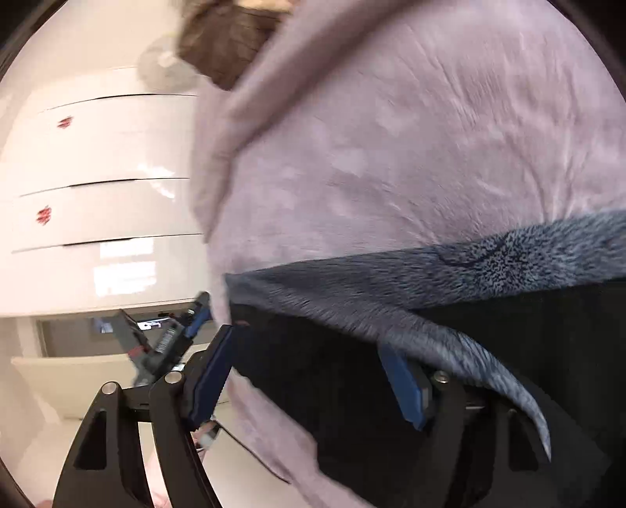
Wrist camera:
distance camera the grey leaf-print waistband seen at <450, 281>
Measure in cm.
9.9 cm
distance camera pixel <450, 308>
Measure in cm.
9.7 cm
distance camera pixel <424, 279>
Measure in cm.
11.1 cm
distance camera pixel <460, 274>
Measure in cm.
9.4 cm
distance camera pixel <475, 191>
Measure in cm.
8.3 cm
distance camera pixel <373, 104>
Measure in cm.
12.8 cm
